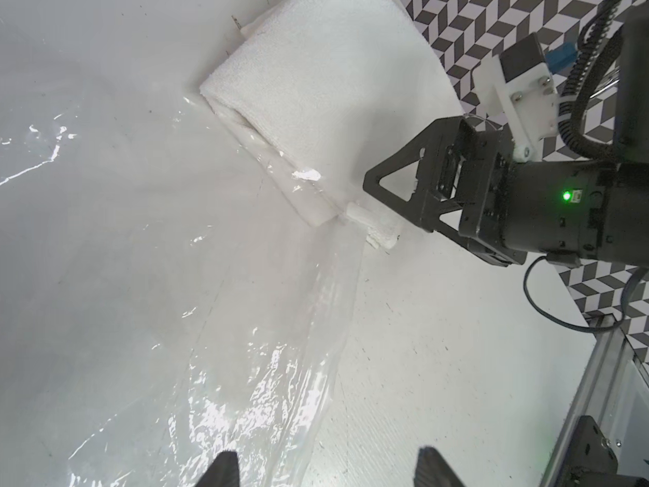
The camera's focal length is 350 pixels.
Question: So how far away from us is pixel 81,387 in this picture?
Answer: 187 mm from the camera.

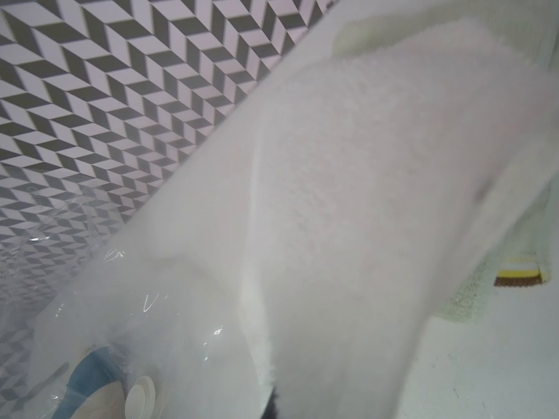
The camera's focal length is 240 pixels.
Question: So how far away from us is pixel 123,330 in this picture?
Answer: 335 mm from the camera.

